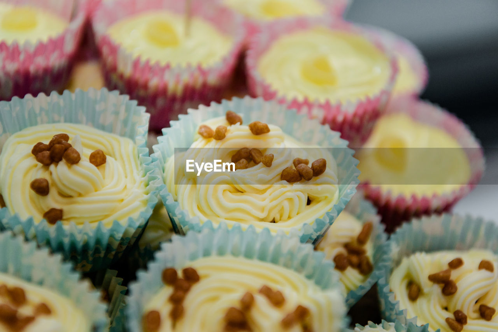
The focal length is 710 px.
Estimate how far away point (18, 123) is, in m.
0.238
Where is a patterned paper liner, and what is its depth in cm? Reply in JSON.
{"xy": [266, 116], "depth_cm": 26.0}
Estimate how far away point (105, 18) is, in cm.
30.7
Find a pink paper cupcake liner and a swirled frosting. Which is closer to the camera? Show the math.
Pink paper cupcake liner: pixel (329, 110), depth ≈ 28.4 cm
Swirled frosting: pixel (252, 181), depth ≈ 23.0 cm
Depths: 23.0 < 28.4
Closer: swirled frosting
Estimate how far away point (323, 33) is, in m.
0.339
